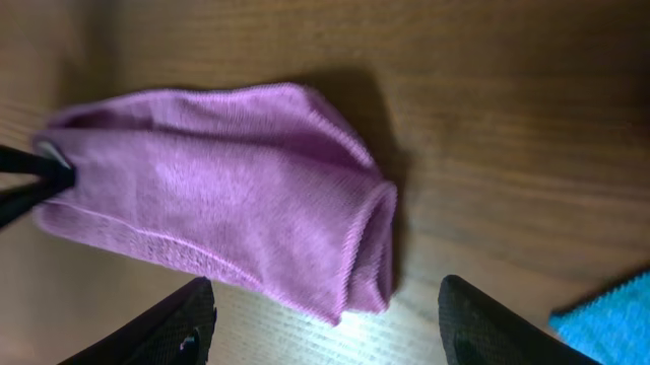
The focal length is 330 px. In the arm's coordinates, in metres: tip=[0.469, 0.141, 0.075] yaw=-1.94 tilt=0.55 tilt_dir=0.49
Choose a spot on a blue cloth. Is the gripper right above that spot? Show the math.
Blue cloth: pixel (603, 329)
Where the gripper would land: (382, 243)
Gap right in the image ~ 0.087 m
Gap up in the image ~ -0.026 m
Image right, in the arm's axes = (cos(yaw), sin(yaw)) = (cos(-1.94), sin(-1.94)) = (-0.361, -0.933)
Image up, in the arm's axes = (-sin(yaw), cos(yaw)) = (0.933, -0.361)
Move = gap right * image right + gap up * image up = 0.087 * (-0.361, -0.933) + (-0.026) * (0.933, -0.361) = (-0.056, -0.072) m
New position = tip + move = (0.469, 0.141) + (-0.056, -0.072) = (0.413, 0.069) m
Distance to move = sqrt((-0.056)**2 + (-0.072)**2) = 0.091 m
Lined up (within 0.02 m)? 0.091 >= 0.02, so no
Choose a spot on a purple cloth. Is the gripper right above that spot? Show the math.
Purple cloth: pixel (234, 192)
Where the gripper would land: (382, 243)
Gap right in the image ~ -0.087 m
Gap up in the image ~ 0.021 m
Image right, in the arm's axes = (cos(yaw), sin(yaw)) = (cos(-1.94), sin(-1.94)) = (-0.361, -0.933)
Image up, in the arm's axes = (-sin(yaw), cos(yaw)) = (0.933, -0.361)
Move = gap right * image right + gap up * image up = -0.087 * (-0.361, -0.933) + 0.021 * (0.933, -0.361) = (0.051, 0.074) m
New position = tip + move = (0.469, 0.141) + (0.051, 0.074) = (0.520, 0.215) m
Distance to move = sqrt(0.051**2 + 0.074**2) = 0.090 m
Lined up (within 0.02 m)? 0.090 >= 0.02, so no
